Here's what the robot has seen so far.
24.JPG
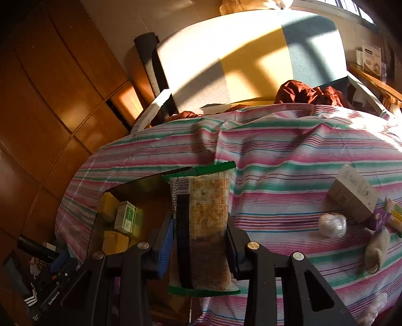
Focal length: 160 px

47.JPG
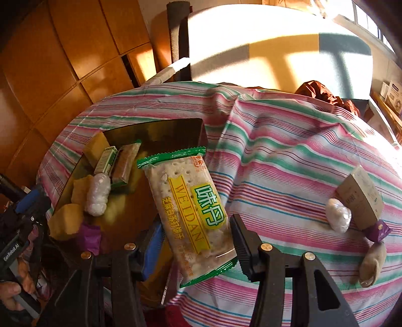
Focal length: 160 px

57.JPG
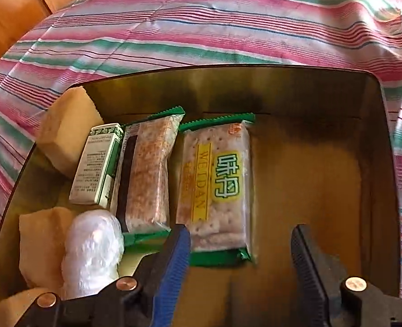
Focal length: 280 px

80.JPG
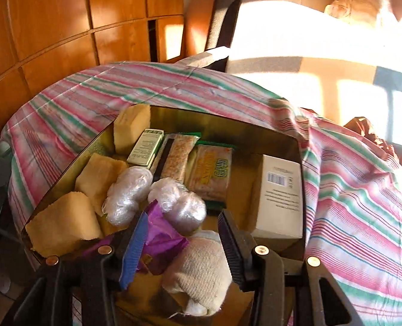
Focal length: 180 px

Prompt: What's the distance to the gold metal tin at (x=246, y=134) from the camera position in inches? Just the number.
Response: 10.6

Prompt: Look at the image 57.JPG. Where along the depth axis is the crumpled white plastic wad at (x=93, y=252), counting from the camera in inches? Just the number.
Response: 6.3

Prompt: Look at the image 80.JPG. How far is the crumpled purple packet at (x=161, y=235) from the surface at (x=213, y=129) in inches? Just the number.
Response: 7.3

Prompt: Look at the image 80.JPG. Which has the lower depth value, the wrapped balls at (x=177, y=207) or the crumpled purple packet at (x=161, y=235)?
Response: crumpled purple packet

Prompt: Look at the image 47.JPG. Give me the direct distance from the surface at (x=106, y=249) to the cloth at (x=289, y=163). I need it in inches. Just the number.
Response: 13.2

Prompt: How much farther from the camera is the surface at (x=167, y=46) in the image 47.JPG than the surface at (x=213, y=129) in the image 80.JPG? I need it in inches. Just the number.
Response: 25.6

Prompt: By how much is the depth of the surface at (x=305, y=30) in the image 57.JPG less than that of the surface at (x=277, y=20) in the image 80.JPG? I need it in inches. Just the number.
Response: 15.1

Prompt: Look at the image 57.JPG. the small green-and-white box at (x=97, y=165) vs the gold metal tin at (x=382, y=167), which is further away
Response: small green-and-white box

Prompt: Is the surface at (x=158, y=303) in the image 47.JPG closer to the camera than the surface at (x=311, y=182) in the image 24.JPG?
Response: yes

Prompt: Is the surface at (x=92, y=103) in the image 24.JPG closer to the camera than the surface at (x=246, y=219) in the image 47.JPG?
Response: no

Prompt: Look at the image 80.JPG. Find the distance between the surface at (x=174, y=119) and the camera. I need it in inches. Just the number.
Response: 11.5

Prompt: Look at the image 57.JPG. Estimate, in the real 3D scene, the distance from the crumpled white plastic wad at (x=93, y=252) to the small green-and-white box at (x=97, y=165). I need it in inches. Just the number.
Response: 3.0

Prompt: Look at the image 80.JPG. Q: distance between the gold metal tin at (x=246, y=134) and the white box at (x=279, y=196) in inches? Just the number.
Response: 4.8

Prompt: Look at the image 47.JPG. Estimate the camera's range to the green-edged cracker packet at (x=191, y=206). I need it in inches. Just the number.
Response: 4.2

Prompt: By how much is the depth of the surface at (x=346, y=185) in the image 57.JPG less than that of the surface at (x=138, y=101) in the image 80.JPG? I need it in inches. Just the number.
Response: 8.8

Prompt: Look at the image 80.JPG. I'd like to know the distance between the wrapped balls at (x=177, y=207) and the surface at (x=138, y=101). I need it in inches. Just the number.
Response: 12.2

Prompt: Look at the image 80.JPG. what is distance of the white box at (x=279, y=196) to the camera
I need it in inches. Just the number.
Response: 6.9

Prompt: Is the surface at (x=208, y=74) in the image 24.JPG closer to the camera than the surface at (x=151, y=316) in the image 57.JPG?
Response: no

